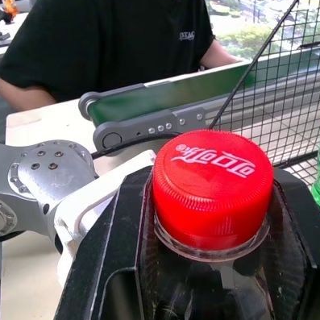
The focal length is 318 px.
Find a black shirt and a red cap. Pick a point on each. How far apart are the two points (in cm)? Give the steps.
Black shirt: pixel (111, 19), depth ≈ 67.9 cm
Red cap: pixel (212, 187), depth ≈ 7.0 cm
Difference across the image ≈ 33.8 cm
Depth difference = 67.9 - 7.0 = 60.9 cm
Distance = sqrt(difference across the image^2 + depth difference^2) = sqrt(33.8^2 + 60.9^2) = 69.7 cm
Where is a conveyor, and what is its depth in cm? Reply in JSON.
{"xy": [168, 108], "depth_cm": 42.9}
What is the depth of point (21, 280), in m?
0.285
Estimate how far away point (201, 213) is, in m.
0.066
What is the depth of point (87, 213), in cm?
14.5
